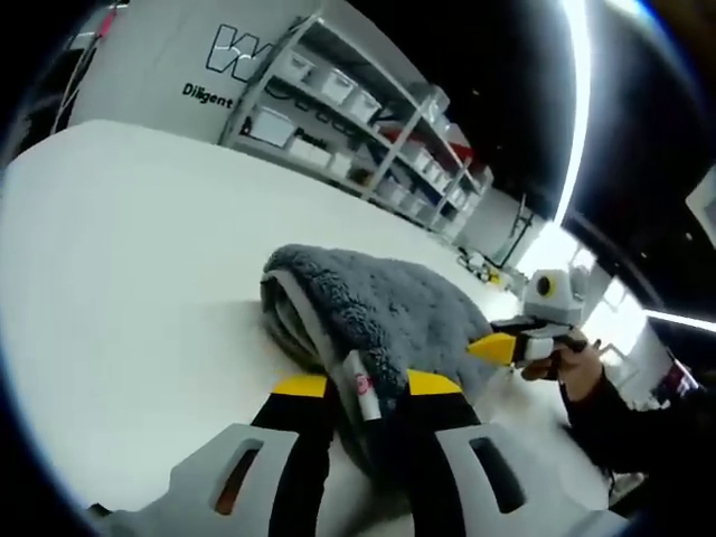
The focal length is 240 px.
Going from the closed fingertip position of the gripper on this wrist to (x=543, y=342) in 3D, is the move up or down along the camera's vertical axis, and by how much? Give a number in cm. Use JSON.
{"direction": "down", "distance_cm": 2.5}

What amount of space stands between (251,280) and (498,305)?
78.9 cm

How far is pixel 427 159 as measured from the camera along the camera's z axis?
108.57 inches

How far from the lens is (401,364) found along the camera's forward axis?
94 millimetres

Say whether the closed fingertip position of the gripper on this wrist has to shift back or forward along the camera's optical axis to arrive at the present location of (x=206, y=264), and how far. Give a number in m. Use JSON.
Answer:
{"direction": "forward", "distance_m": 0.032}

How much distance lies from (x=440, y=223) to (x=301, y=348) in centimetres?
445.3

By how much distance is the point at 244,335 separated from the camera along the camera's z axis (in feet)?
0.420

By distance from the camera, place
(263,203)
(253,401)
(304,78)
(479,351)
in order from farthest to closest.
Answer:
(304,78) > (263,203) > (479,351) > (253,401)

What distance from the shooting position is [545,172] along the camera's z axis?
3066 millimetres

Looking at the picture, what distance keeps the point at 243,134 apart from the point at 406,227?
5.407ft

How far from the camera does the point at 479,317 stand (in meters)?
0.210

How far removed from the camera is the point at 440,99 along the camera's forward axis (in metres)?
2.188

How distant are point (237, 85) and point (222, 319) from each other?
7.951ft

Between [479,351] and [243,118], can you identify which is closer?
[479,351]

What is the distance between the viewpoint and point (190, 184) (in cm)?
25.0

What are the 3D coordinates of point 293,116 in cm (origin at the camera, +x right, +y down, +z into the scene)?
(-71.3, -157.5, 204.7)

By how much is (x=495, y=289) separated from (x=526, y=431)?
3.455ft

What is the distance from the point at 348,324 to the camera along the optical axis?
9.3cm

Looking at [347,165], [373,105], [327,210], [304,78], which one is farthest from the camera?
[347,165]

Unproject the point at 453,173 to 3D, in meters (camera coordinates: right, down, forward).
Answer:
(1.620, -1.660, 3.755)

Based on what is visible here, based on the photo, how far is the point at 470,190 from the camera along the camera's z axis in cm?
438.9

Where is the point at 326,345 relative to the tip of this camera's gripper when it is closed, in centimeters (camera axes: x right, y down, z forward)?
(-1.3, -1.8, -2.8)

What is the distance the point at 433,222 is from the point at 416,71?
2366 millimetres

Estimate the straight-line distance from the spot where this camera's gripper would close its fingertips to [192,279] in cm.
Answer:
12.4

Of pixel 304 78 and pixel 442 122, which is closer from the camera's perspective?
pixel 304 78

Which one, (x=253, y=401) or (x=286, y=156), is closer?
(x=253, y=401)

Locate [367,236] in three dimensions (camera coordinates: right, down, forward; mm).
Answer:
(12, -67, 506)
